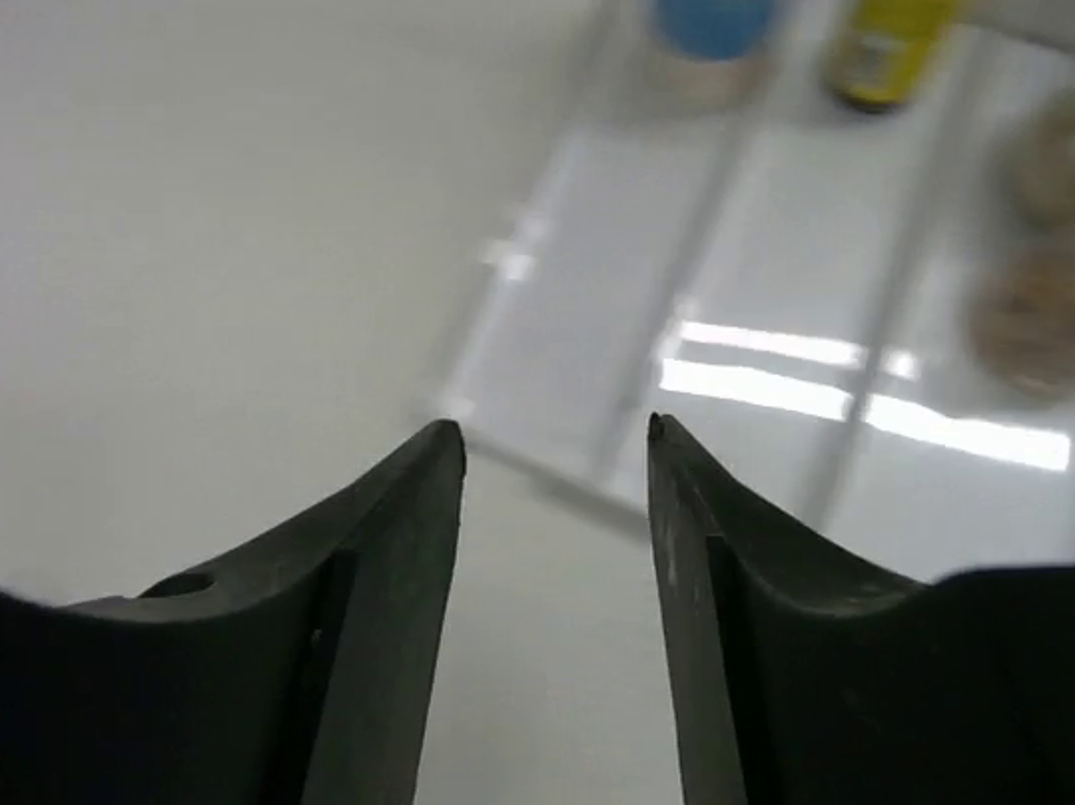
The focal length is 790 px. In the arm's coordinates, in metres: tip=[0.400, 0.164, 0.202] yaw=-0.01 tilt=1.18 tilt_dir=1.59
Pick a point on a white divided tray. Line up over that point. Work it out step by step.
White divided tray: pixel (713, 268)
Spot straight below the gripper: (610, 509)
Error right in the image ~ 0.046 m
Error up in the image ~ 0.097 m
Image right, in the arm's axes = (cos(yaw), sin(yaw)) = (cos(-0.01), sin(-0.01)) = (1.000, -0.010)
Image up, in the arm's axes = (-sin(yaw), cos(yaw)) = (0.010, 1.000)
Move = error right * image right + error up * image up = 0.046 * (1.000, -0.010) + 0.097 * (0.010, 1.000) = (0.047, 0.097) m
New position = tip + move = (0.400, 0.164) + (0.047, 0.097) = (0.447, 0.261) m
Length of the move = sqrt(0.047**2 + 0.097**2) = 0.108 m
Lined up before the move (within 0.02 m)? 0.108 >= 0.02, so no
